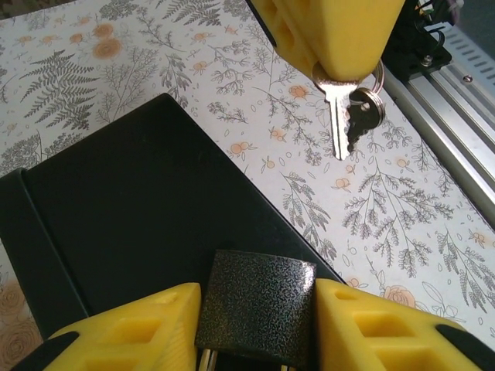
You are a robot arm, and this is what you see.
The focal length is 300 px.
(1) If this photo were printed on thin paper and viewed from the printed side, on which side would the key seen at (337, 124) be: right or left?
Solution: Right.
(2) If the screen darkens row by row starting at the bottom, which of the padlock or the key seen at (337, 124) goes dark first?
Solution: The padlock.
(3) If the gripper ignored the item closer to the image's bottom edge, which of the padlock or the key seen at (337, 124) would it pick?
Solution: The key.
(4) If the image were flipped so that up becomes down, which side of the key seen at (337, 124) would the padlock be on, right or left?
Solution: Left.
